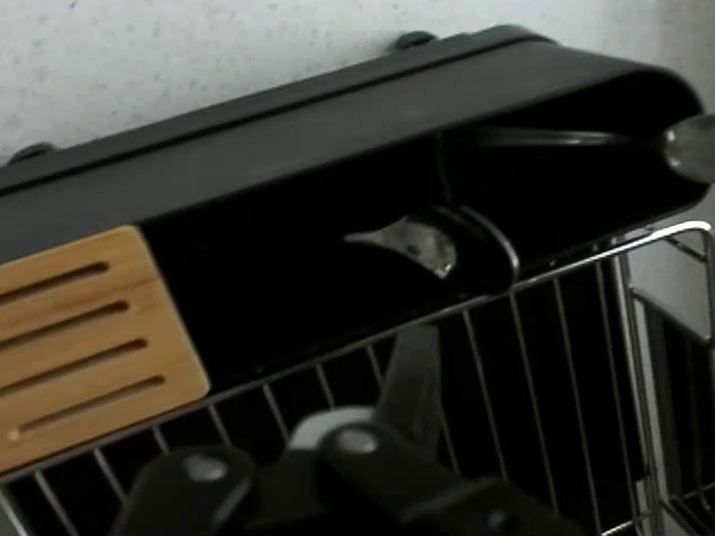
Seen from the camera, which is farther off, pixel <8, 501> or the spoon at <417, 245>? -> pixel <8, 501>
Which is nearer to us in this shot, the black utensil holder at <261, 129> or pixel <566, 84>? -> pixel <566, 84>
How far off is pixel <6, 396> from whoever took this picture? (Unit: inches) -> 10.6 in
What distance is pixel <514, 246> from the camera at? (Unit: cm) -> 29.3 cm
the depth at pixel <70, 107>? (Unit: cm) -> 42.7 cm
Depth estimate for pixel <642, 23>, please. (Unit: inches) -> 18.8 in
